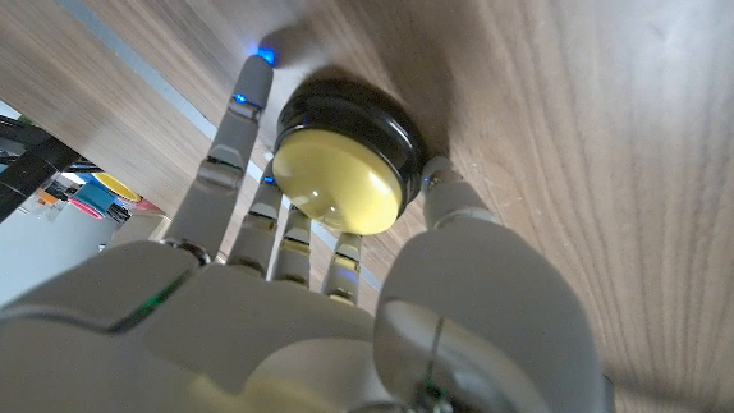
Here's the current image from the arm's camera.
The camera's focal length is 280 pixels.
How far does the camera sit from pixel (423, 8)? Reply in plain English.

Around 9.2 centimetres.

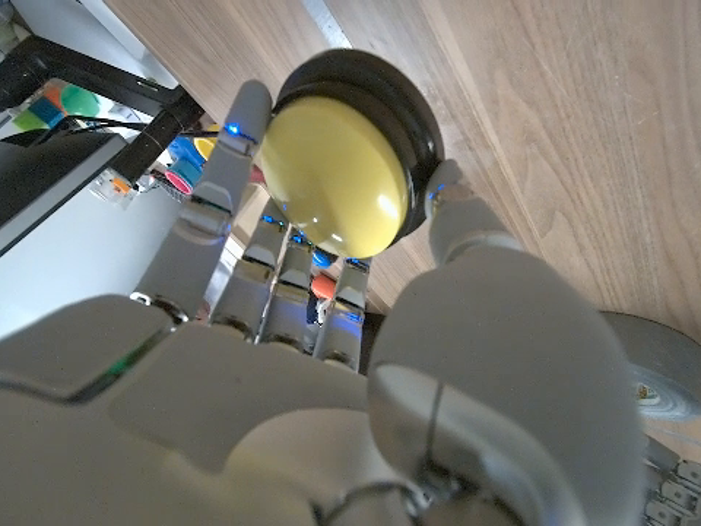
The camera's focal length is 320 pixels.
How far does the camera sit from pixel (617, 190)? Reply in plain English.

Around 24.8 centimetres.

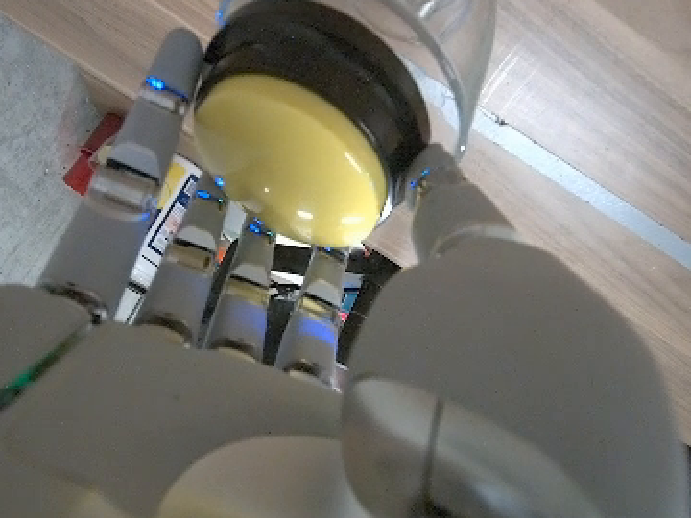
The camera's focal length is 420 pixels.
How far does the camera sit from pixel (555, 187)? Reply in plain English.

Around 30.0 centimetres.

